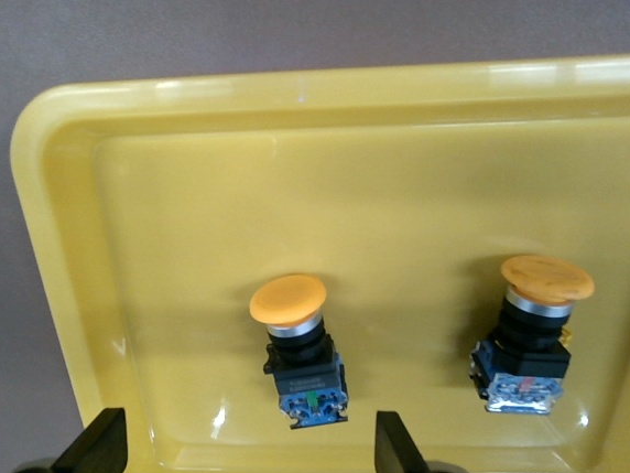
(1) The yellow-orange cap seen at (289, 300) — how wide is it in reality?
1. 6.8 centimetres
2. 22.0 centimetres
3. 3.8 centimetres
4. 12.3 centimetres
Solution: 3
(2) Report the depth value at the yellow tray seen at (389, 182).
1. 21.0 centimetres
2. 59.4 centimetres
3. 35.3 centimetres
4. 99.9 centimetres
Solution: 1
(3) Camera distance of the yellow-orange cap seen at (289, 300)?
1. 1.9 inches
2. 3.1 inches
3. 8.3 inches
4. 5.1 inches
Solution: 3
